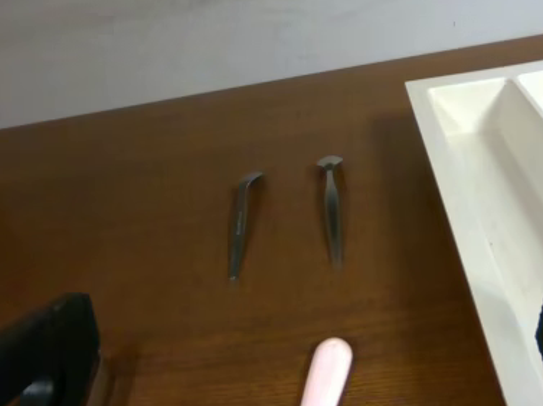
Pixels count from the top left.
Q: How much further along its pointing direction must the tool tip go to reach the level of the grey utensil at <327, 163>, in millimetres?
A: Around 310 millimetres forward.
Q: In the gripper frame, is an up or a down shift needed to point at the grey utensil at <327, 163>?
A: To aim directly at the grey utensil at <327, 163>, the end effector must shift, in its own frame, down.
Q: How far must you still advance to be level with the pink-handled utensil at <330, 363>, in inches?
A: That'd be 4.2 inches.
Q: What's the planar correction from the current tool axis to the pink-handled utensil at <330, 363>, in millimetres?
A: Move the gripper 5 millimetres right and 147 millimetres down.
